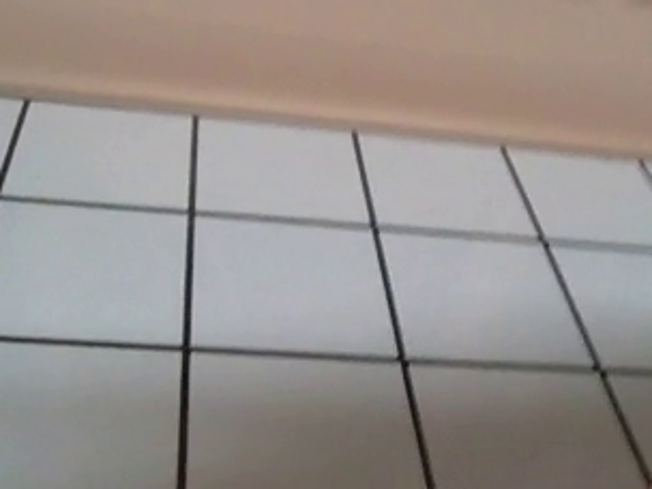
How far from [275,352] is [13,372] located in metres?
0.112

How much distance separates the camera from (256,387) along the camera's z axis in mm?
364

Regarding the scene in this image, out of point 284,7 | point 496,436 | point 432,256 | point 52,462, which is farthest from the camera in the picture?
point 284,7

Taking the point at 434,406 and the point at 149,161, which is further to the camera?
the point at 149,161

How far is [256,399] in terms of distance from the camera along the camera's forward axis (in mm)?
358

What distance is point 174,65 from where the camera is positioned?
0.544 m

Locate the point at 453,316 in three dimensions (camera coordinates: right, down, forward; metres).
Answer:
(0.064, 0.036, 0.423)

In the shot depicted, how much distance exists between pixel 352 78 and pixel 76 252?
23.3cm

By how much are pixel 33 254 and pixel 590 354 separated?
276 millimetres

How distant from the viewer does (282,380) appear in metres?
0.370

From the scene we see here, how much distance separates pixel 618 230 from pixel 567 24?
14.3cm

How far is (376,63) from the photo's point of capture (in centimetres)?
55.9

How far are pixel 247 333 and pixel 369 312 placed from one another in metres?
0.063

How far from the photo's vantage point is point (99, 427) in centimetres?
33.4

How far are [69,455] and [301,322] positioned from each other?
12.5 cm

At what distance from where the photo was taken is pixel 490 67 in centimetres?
56.8

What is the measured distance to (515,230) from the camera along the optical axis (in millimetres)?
490

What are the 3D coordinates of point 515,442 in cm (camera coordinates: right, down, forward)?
(8.3, 8.6, 36.4)

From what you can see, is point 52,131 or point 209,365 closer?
point 209,365

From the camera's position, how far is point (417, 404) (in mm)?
371

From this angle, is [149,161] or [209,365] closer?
[209,365]

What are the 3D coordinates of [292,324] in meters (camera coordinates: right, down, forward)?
(-0.016, 0.038, 0.398)

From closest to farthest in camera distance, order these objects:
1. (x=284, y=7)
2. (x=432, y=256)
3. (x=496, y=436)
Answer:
(x=496, y=436) → (x=432, y=256) → (x=284, y=7)
